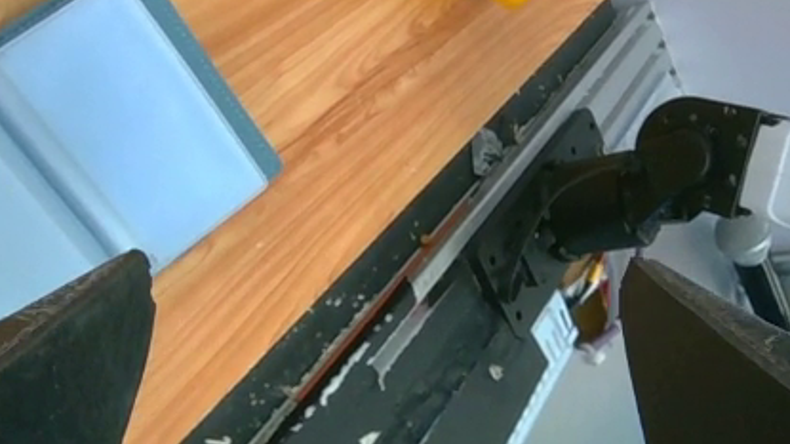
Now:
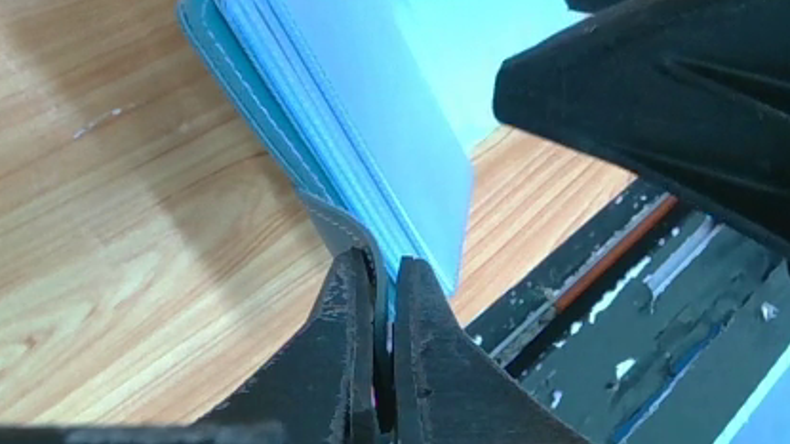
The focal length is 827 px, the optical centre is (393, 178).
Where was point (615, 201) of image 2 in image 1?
[331, 301]
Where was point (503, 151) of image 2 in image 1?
[204, 271]
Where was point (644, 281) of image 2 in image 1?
[368, 363]
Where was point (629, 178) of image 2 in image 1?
[330, 279]
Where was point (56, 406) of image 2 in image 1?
out of view
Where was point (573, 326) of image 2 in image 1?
[307, 411]
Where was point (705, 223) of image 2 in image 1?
[416, 305]
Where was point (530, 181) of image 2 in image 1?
[234, 293]
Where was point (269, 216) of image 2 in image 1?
out of view
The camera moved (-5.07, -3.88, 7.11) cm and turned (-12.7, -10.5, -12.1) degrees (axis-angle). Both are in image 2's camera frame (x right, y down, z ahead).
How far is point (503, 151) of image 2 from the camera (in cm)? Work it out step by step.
In image 1: (204, 271)
Lens distortion: small
Without the rotation = (204, 271) rotated by (12.7, 10.5, 12.1) degrees = (362, 63)
Disparity in x = 362 - 503 = -141 px
Pixels from centre = 362 - 393 = -31 px
Depth = (focal length * move right - pixels from centre * move ahead) / disparity = (827 * (-5.07) - (-31) * 7.11) / (-141) = (-4192.89 - (-220.41)) / (-141) = -3972.48 / (-141) = 28.2 cm
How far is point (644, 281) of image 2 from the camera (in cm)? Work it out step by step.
In image 1: (368, 363)
Lens distortion: small
Without the rotation = (368, 363) rotated by (12.7, 10.5, 12.1) degrees = (500, 185)
Disparity in x = 500 - 644 = -144 px
Pixels from centre = 500 - 393 = 107 px
Depth = (focal length * move right - pixels from centre * move ahead) / disparity = (827 * (-5.07) - 107 * 7.11) / (-144) = (-4192.89 - 760.77) / (-144) = -4953.66 / (-144) = 34.4 cm
